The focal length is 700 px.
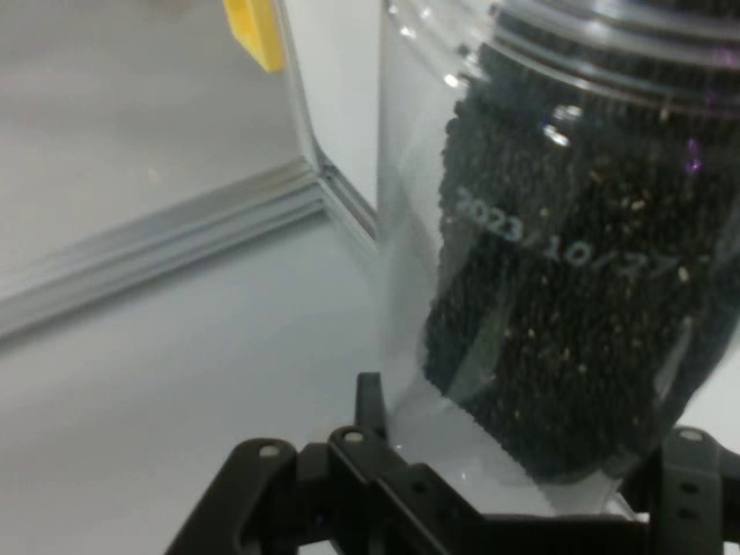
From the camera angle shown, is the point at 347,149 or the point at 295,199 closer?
the point at 347,149

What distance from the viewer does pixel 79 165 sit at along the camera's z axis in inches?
39.96

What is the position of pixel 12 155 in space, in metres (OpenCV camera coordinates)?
(-0.514, -0.174, 1.012)

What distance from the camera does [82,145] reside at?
40.85 inches

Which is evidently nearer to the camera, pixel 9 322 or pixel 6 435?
pixel 6 435

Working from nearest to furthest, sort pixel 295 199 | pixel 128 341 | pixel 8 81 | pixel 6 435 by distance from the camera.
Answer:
1. pixel 6 435
2. pixel 128 341
3. pixel 295 199
4. pixel 8 81

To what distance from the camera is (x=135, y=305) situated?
0.86 metres

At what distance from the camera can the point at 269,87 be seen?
1143mm

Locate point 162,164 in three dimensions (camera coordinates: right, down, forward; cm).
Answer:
(-30.6, -16.5, 103.2)

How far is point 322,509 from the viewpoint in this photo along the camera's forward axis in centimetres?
13.4

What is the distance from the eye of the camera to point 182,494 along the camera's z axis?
67.0 centimetres

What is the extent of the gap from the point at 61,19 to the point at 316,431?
91.1 centimetres

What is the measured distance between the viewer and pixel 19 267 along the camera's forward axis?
84.1 cm

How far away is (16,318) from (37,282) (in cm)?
4.7

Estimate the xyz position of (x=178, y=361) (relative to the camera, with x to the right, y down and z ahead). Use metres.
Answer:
(-0.217, 0.096, 0.795)

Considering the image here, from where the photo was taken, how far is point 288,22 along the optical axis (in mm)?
740

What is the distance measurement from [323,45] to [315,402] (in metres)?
0.36

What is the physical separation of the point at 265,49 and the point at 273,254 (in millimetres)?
257

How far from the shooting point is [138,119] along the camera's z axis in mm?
1079

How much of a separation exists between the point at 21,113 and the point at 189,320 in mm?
485

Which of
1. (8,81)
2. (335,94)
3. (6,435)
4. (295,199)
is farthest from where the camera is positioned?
(8,81)

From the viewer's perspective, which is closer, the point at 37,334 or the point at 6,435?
the point at 6,435

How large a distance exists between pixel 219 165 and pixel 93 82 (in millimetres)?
270
